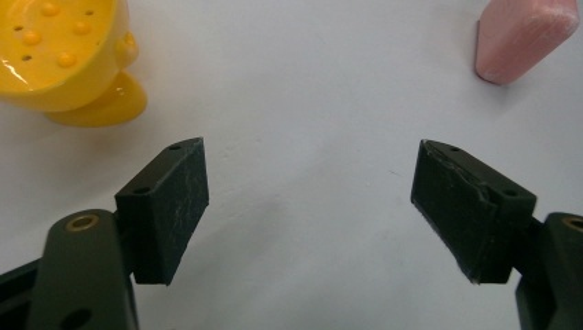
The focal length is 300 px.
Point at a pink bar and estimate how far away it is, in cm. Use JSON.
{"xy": [523, 36], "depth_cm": 17.7}
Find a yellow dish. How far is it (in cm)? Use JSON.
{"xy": [65, 58], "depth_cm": 13.7}
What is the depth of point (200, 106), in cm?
16.6
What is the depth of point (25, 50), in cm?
13.9
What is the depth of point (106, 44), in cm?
10.9
